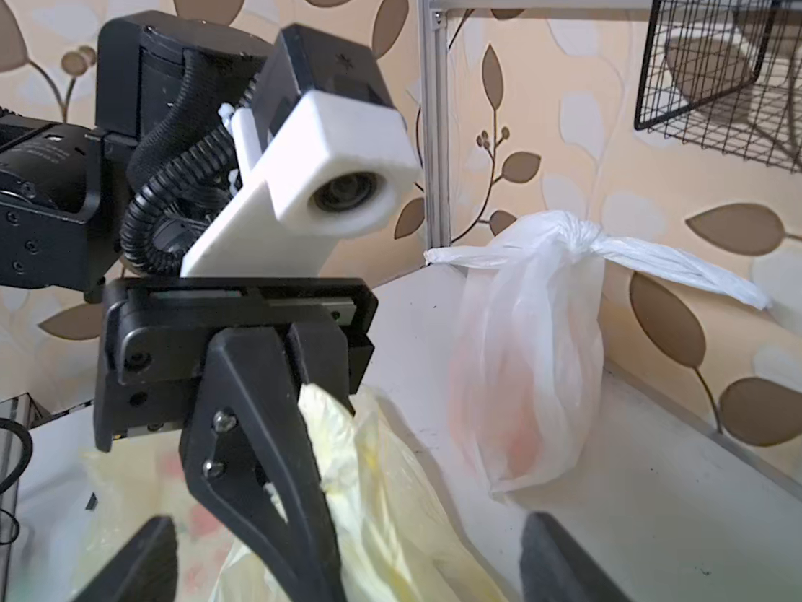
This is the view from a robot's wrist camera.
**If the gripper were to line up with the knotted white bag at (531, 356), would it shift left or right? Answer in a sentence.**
In the photo, the knotted white bag at (531, 356) is found to the right of the gripper.

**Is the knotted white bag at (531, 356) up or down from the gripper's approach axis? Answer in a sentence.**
To aim directly at the knotted white bag at (531, 356), the end effector must shift, in its own frame, down.

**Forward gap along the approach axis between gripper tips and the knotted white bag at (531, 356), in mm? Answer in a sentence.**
Along the tool axis, the knotted white bag at (531, 356) sits beyond the tool tip by 319mm.

